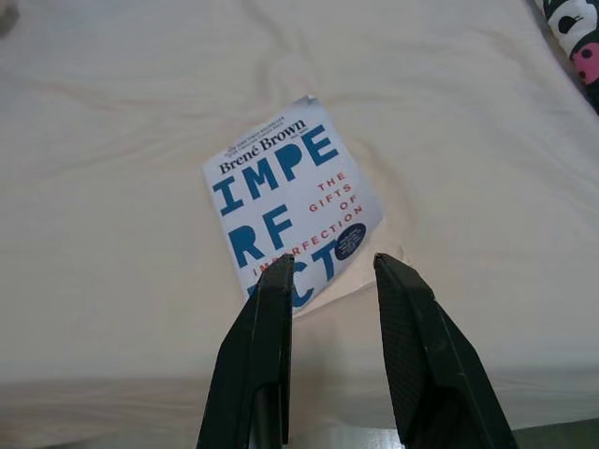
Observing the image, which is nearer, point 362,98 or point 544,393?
point 544,393

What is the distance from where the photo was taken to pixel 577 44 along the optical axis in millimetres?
382

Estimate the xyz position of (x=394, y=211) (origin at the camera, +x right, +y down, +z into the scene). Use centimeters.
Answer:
(8.7, -0.9, 34.6)

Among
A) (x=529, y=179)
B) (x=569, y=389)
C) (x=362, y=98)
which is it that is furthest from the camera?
(x=362, y=98)

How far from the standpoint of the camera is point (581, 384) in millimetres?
287

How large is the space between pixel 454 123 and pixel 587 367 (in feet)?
0.80

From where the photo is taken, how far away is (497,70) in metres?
0.41

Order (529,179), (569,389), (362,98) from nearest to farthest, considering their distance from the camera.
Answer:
(569,389) → (529,179) → (362,98)

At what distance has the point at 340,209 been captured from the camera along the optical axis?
328 millimetres

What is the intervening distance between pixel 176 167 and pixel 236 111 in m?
0.10

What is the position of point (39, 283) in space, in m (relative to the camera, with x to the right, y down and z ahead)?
(-0.259, 0.061, 0.371)

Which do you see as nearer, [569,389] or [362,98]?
[569,389]

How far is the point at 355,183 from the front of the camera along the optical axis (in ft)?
1.09

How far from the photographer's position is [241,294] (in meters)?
0.34

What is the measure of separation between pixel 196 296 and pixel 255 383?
0.959 feet

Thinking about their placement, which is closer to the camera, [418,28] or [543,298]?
[543,298]

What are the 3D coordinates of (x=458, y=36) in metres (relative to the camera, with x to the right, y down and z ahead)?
(0.189, -0.222, 0.447)

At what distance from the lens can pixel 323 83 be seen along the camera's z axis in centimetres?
44.3

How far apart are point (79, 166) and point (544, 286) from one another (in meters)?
0.49

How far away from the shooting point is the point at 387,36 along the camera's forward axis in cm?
46.6

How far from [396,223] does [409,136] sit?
0.343 feet

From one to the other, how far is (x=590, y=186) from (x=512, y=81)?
141 millimetres

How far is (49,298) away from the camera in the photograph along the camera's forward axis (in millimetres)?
362
